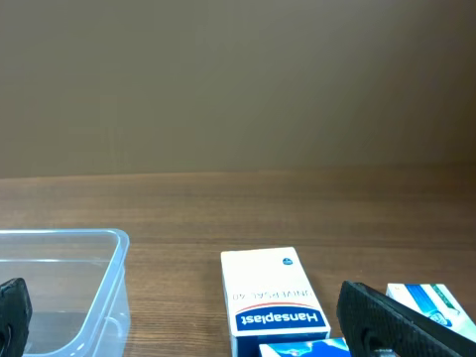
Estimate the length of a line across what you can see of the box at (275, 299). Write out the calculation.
Physical size ≈ 8.0 cm
Endpoints: (226, 305), (314, 295)
Size in pixels = √((314 - 226)² + (305 - 295)²) = 89 px
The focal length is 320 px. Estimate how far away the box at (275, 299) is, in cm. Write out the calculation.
Depth = focal length · physical size / size in pixels = 320 · 8.0 / 89 = 28.8 cm
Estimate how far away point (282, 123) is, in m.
0.59
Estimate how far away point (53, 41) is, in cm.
54.2
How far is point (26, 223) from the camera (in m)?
0.50
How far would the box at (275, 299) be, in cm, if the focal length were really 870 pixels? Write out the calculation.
Depth = focal length · physical size / size in pixels = 870 · 8.0 / 89 = 78.2 cm
